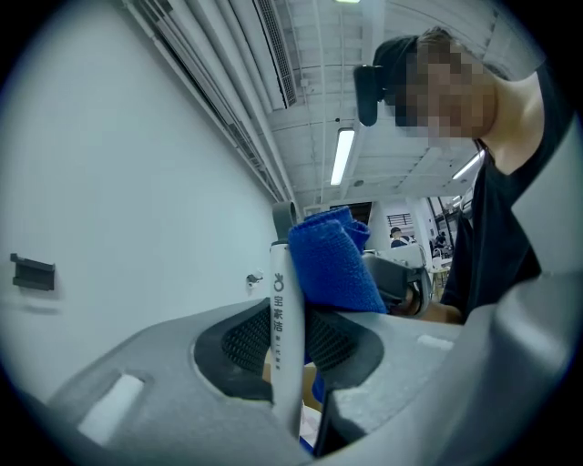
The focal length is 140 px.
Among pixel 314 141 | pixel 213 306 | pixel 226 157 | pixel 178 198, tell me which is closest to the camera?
pixel 178 198

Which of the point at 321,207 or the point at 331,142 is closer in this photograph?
the point at 331,142

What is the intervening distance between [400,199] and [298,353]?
4889 mm

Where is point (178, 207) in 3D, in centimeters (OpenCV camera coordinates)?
(-74.5, -15.7, 79.1)

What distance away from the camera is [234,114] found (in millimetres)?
1128

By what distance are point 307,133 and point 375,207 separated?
3099 mm

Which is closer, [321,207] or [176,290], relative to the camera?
[176,290]

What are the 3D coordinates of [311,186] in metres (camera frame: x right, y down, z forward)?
(0.537, -1.039, 3.147)

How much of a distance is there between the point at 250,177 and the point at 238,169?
14.34 inches

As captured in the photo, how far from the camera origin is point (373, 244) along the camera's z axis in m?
3.895

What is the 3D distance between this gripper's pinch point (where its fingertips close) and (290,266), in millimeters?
33

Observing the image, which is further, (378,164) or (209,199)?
(378,164)

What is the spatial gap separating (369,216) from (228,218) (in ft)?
13.434

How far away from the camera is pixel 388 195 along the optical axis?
327.4 cm

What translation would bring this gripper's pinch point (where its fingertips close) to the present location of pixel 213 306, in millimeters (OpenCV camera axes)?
(-616, 570, 848)

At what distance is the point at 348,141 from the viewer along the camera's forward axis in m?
1.473

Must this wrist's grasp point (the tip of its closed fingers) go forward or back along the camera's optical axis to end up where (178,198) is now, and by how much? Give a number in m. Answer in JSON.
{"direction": "forward", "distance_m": 0.675}

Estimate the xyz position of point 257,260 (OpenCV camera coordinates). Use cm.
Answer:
(-44.4, 44.3, 192.0)

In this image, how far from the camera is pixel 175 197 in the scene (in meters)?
0.761

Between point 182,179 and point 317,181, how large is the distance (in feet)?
8.789

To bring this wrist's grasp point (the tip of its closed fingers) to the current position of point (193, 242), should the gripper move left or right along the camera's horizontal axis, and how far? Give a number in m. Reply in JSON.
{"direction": "left", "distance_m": 0.702}

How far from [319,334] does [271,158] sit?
89.79 inches

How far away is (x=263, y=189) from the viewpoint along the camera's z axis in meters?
2.588

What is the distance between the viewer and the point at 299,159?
2.281m

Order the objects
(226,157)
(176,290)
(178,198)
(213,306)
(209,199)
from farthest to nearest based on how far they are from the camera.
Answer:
(226,157) > (209,199) > (213,306) > (178,198) > (176,290)

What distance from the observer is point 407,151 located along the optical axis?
1948 mm

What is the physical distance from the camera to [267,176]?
87.50 inches
